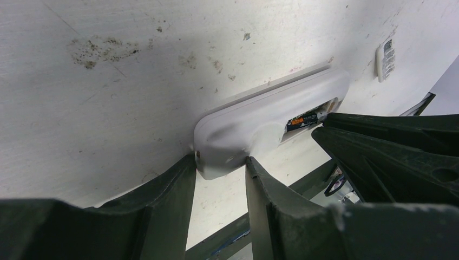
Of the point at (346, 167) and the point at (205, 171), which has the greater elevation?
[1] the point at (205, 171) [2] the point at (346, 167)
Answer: [2]
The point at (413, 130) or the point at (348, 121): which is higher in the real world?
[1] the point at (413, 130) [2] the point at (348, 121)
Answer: [1]
